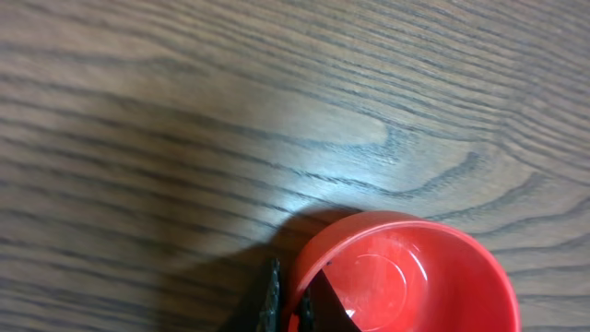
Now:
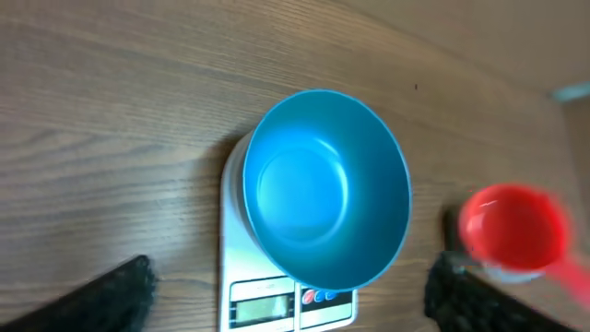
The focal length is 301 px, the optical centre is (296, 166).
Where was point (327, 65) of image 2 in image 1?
out of view
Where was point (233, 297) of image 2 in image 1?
out of view
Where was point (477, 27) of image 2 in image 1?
out of view
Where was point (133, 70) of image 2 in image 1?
out of view
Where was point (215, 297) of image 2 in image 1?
out of view
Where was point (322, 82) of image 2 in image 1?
out of view
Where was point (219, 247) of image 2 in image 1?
out of view
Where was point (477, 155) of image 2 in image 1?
out of view
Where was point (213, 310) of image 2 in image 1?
out of view
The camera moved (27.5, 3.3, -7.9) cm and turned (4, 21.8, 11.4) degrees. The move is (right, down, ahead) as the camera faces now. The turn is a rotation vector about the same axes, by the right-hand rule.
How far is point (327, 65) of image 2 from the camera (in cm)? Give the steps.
Same point in image 1: out of view, so can't triangulate
Depth by eye ≈ 40.7 cm
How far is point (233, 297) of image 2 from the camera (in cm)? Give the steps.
Same point in image 1: out of view, so can't triangulate
Depth by eye ≈ 26.8 cm
